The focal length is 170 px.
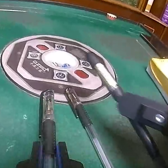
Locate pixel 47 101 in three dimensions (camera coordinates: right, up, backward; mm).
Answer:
(-34, -16, -160)

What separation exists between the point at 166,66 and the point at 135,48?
125 millimetres

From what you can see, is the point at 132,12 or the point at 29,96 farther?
the point at 132,12

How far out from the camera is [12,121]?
0.166m

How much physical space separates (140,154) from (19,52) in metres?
0.237

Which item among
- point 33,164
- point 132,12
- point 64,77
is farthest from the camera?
point 132,12

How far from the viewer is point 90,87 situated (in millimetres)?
251

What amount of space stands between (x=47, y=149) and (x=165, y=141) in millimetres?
180

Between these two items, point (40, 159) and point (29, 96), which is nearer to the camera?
point (40, 159)

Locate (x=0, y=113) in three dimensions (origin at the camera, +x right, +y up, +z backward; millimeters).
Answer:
(-90, -31, -168)

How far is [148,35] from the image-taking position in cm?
58.8

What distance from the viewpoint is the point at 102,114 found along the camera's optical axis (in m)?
0.217

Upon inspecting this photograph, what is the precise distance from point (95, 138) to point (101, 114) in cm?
3.9

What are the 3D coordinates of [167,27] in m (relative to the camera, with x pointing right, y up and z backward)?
(0.743, 0.497, -1.329)

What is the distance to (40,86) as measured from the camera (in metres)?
0.221

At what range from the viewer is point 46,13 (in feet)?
1.580

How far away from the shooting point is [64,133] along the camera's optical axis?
0.577ft

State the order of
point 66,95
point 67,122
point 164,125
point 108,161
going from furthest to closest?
point 66,95 > point 67,122 > point 108,161 > point 164,125

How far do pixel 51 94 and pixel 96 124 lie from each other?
0.067 meters

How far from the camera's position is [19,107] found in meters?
0.183

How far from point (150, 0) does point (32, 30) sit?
1507mm

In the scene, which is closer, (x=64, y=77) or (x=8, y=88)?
(x=8, y=88)

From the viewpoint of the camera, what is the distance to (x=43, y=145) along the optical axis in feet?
0.377
